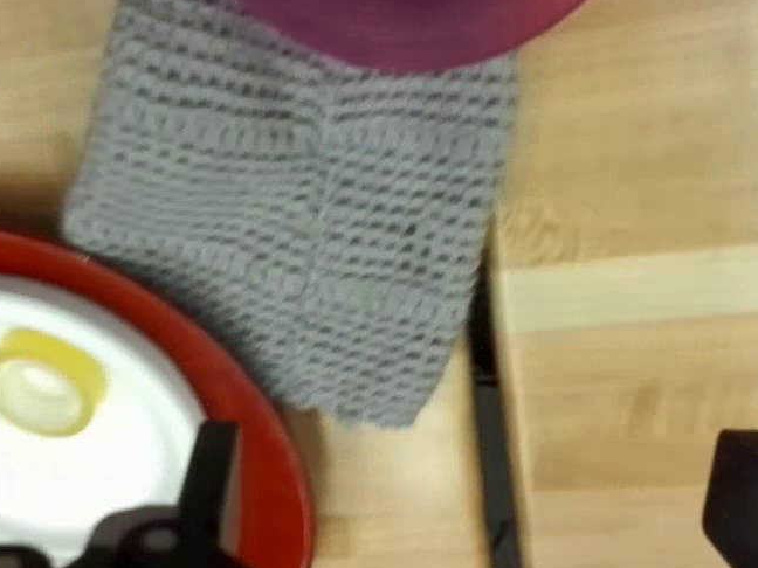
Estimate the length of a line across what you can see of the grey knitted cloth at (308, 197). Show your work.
Actual size ≈ 13.2 cm
Edge pixels: (94, 118), (479, 261)
Size in pixels = √((479 − 94)² + (261 − 118)²) = 411 px
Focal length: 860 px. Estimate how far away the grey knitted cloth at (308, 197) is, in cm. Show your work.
Distance = focal length × actual size / size in pixels = 860 × 13.2 / 411 = 27.6 cm
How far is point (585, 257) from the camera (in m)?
0.302
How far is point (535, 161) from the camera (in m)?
0.285
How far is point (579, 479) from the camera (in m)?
0.353
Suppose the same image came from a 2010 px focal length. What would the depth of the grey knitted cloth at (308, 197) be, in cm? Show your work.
Distance = focal length × actual size / size in pixels = 2010 × 13.2 / 411 = 64.6 cm
